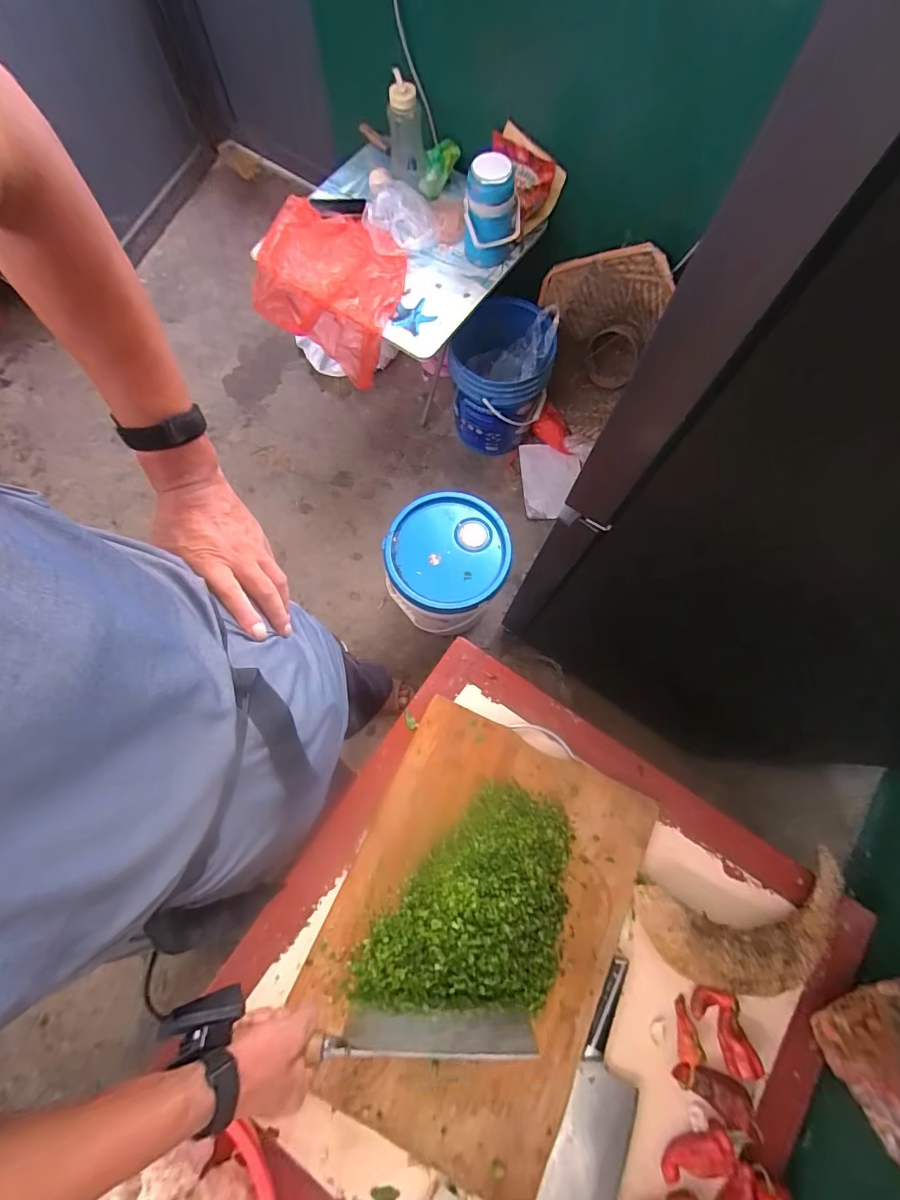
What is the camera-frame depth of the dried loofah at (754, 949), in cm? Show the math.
Edge pixels: (633, 915), (842, 875)
Physical size across the view ≈ 28.0 cm
Apparent size = sqrt((842 - 633)^2 + (915 - 875)^2) = 213 px
Focal length ≈ 470 px
Distance from the camera = focal length * physical size / apparent size = 470 * 28.0 / 213 = 61.8 cm
